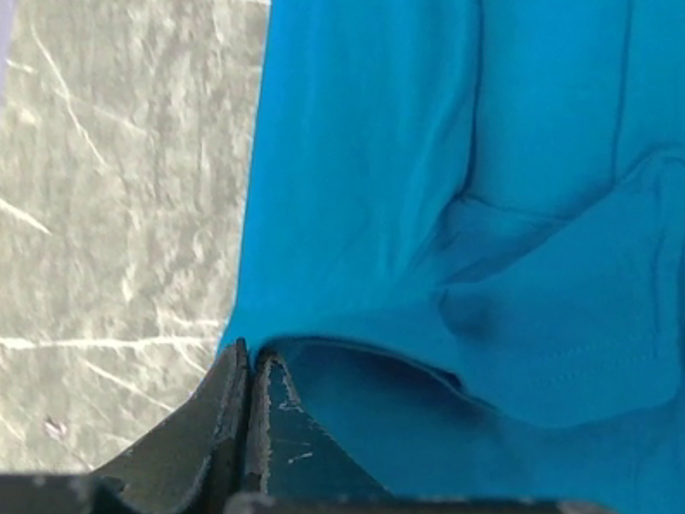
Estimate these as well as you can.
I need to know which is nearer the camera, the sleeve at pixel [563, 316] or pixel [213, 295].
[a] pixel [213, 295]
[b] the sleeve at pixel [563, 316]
[b] the sleeve at pixel [563, 316]

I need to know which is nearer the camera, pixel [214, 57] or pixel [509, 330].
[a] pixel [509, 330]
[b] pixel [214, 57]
[a] pixel [509, 330]

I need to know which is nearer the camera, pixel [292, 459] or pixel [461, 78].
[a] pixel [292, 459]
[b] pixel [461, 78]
[a] pixel [292, 459]

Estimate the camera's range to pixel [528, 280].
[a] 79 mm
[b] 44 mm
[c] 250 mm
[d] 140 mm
[c] 250 mm

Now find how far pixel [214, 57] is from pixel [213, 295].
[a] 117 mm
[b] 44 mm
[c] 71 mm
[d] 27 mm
[a] 117 mm

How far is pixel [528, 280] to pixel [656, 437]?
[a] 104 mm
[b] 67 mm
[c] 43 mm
[b] 67 mm

